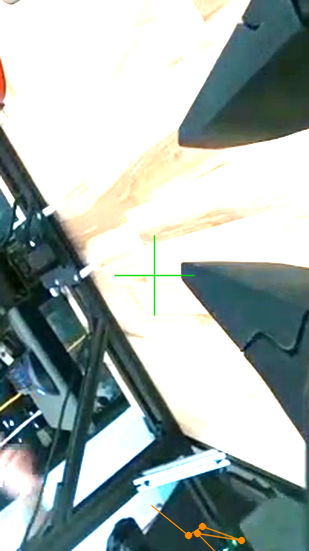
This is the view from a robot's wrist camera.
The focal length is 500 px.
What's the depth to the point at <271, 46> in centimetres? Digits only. 6.5
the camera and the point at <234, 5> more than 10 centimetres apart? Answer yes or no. Yes
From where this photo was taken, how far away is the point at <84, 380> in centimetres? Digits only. 76.4
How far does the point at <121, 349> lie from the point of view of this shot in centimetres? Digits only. 79.2
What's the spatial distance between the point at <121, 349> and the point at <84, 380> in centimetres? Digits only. 7.5
